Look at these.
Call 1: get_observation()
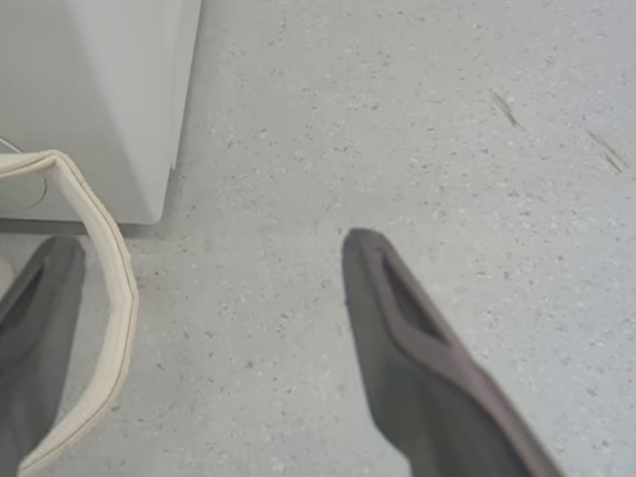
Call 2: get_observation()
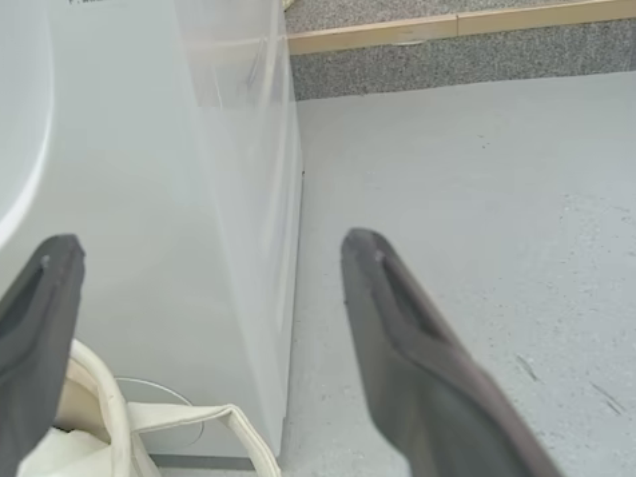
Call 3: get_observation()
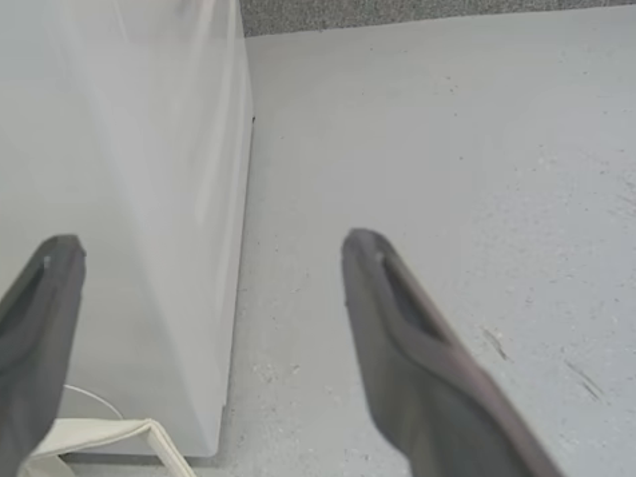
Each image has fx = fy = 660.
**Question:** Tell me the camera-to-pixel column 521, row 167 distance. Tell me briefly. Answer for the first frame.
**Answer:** Roughly 46.2 cm.

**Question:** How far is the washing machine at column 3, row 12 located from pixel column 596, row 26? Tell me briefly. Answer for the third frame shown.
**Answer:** Around 88.2 cm, point to point.

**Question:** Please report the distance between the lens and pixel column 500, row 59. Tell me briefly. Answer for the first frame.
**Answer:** About 50.6 cm.

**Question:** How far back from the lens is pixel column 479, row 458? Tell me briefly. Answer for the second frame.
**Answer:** It's roughly 7.7 cm from the lens.

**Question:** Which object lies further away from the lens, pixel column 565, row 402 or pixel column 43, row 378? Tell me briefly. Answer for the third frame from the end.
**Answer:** I think pixel column 565, row 402.

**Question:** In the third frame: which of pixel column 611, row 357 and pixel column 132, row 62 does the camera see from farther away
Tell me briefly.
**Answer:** My answer is pixel column 611, row 357.

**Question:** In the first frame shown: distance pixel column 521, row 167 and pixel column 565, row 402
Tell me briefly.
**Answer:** Roughly 15.2 cm in a straight line.

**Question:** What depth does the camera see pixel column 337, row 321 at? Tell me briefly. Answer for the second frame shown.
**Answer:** Its depth is about 73.8 cm.

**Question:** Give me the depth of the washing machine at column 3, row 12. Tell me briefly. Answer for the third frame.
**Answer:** I'd estimate 22.0 cm.

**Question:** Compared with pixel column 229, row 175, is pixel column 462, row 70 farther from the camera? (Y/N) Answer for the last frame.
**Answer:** Y

